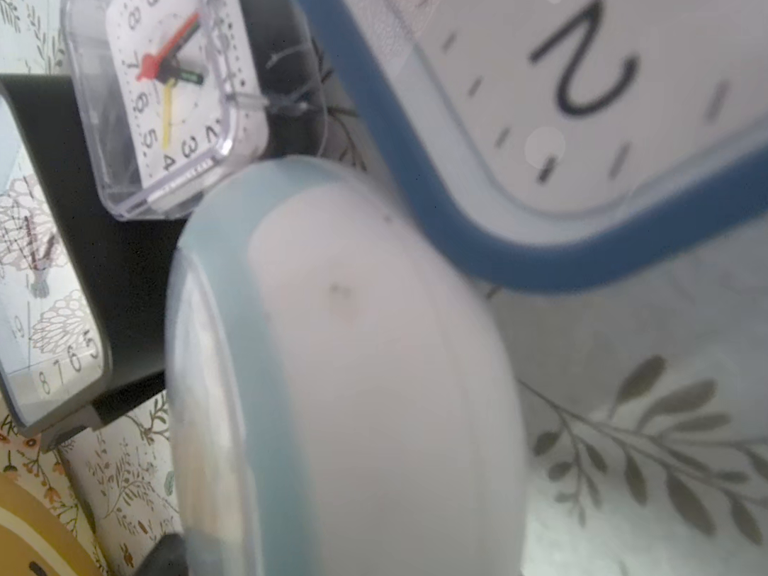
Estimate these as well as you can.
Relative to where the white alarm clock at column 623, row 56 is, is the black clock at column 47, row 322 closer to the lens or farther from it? farther
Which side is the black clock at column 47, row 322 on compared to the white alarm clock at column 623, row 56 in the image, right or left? left
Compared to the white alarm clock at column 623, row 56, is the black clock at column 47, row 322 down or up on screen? down
